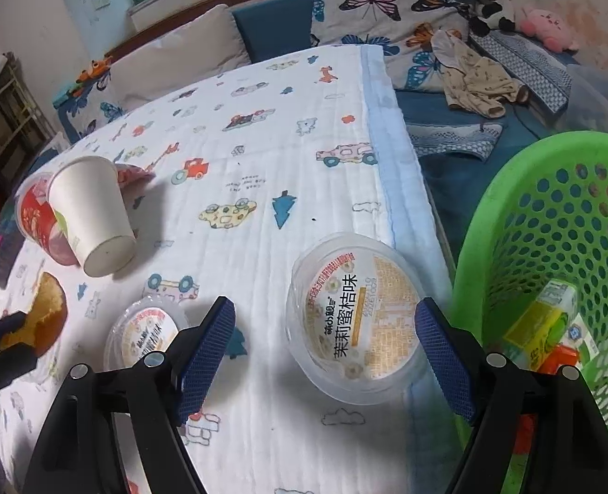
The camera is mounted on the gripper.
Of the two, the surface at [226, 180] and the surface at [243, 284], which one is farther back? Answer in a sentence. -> I think the surface at [226, 180].
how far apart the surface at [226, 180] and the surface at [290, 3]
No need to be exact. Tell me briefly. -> Somewhere around 1016 millimetres.
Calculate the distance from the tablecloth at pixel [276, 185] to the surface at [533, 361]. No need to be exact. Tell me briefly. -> roughly 280 millimetres
